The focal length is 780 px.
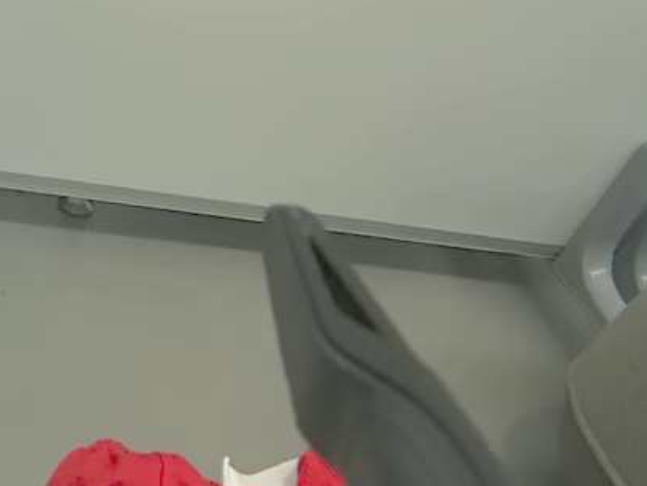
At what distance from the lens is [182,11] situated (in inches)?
25.27

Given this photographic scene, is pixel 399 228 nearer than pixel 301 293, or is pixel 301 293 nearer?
pixel 301 293

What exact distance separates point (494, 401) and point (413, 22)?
39.1cm

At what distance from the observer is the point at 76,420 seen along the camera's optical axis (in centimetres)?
63.0

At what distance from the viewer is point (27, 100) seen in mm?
651

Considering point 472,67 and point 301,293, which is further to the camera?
point 472,67

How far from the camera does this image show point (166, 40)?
0.656m

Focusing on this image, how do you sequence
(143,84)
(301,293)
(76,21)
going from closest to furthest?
(301,293) < (76,21) < (143,84)

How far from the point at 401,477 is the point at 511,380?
0.855m

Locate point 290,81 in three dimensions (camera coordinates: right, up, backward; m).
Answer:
(-0.028, 0.149, -0.724)

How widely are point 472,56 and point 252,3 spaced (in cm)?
21.9

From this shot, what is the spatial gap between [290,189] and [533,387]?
0.331m

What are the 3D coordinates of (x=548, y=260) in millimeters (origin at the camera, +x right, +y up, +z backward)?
(250, -17, -1011)

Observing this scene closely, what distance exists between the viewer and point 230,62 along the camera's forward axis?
0.690 meters

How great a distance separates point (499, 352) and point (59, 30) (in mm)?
587

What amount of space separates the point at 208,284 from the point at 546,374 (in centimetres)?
37.6

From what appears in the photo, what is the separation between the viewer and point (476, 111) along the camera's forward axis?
814mm

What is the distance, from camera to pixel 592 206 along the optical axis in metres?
0.956

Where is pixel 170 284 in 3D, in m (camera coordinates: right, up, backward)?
(-0.153, -0.043, -0.797)

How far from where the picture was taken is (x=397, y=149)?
0.820 m

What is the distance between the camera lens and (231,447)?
0.683m

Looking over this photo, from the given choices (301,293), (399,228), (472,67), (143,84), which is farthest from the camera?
(399,228)
